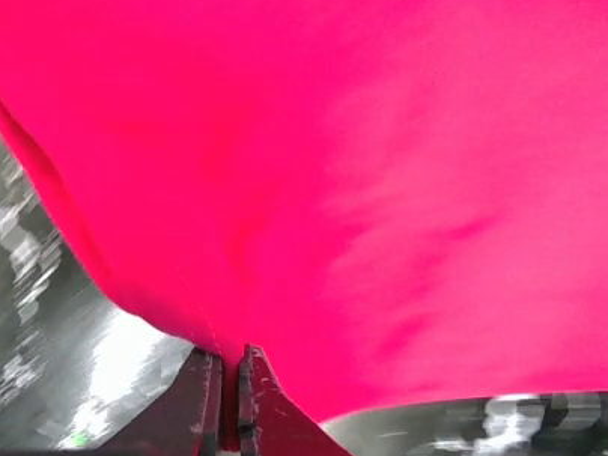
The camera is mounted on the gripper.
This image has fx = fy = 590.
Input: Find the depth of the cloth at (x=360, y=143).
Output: 25.9 cm
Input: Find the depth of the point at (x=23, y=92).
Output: 20.1 cm
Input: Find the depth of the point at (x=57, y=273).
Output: 22.9 cm
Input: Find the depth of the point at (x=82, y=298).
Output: 23.4 cm
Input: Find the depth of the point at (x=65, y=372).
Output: 23.5 cm
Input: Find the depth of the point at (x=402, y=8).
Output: 24.6 cm
